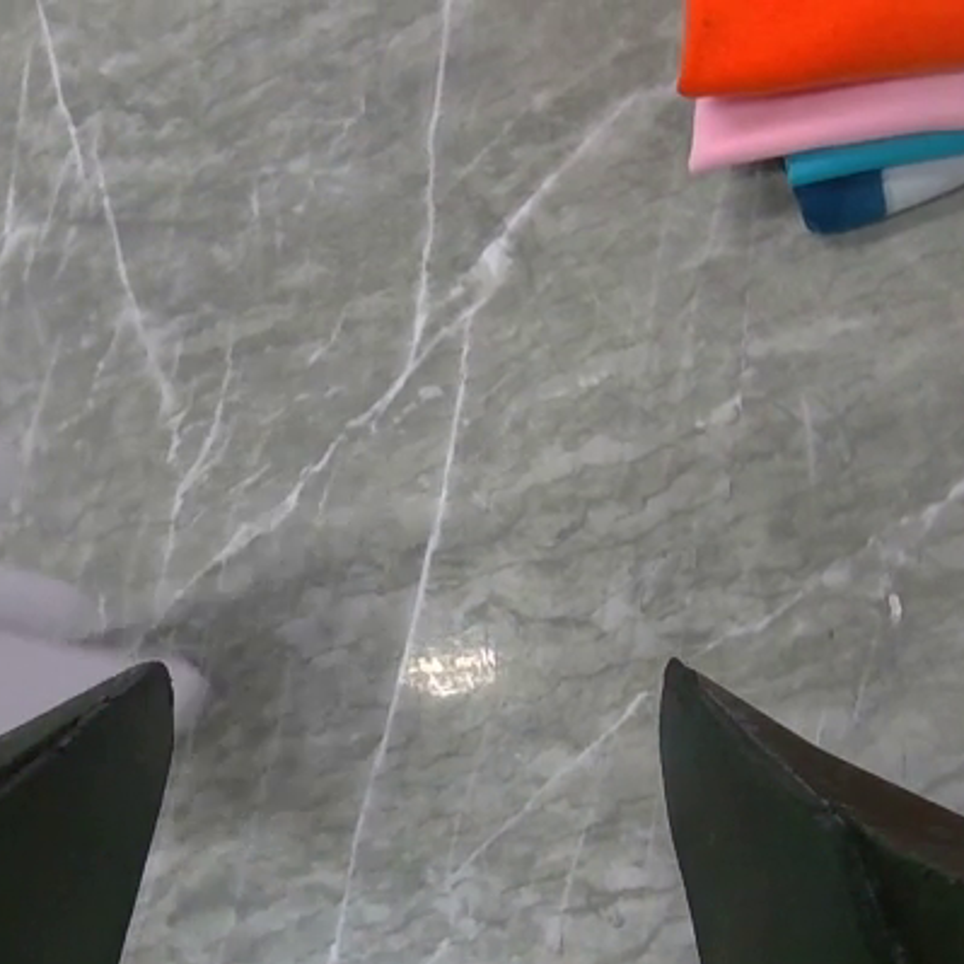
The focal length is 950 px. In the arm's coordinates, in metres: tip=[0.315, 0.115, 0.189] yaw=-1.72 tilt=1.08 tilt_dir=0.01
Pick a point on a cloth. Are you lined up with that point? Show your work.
Cloth: at (745, 47)
Spot straight below the gripper: (588, 725)
Error right in the picture ≈ 0.060 m
Error up in the picture ≈ 0.181 m
Picture right, in the arm's axes = (cos(yaw), sin(yaw)) = (cos(-1.72), sin(-1.72)) = (-0.149, -0.989)
Picture up, in the arm's axes = (-sin(yaw), cos(yaw)) = (0.989, -0.149)
Move = error right · picture right + error up · picture up = 0.060 · (-0.149, -0.989) + 0.181 · (0.989, -0.149) = (0.170, -0.086) m
Goal = tip + move = (0.315, 0.115) + (0.170, -0.086) = (0.485, 0.029) m
Length of the move = √(0.170² + (-0.086)²) = 0.191 m
Lined up (within 0.02 m)? 0.191 ≥ 0.02, so no
